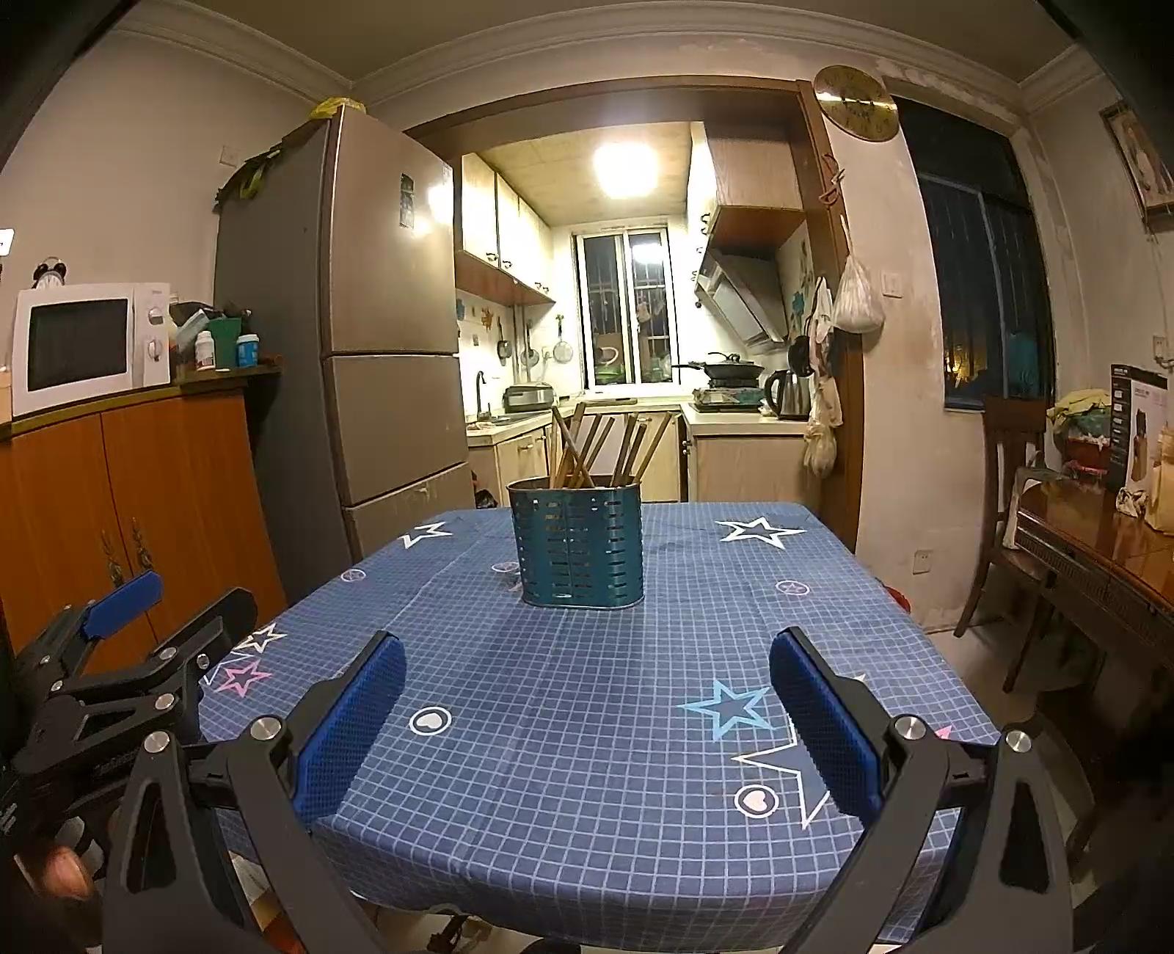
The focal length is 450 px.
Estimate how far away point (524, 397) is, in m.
3.230
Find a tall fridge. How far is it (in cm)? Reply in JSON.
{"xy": [340, 253], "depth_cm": 81.2}
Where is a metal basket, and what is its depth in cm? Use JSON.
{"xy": [580, 544], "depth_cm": 48.8}
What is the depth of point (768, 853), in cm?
17.8
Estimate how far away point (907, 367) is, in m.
1.182
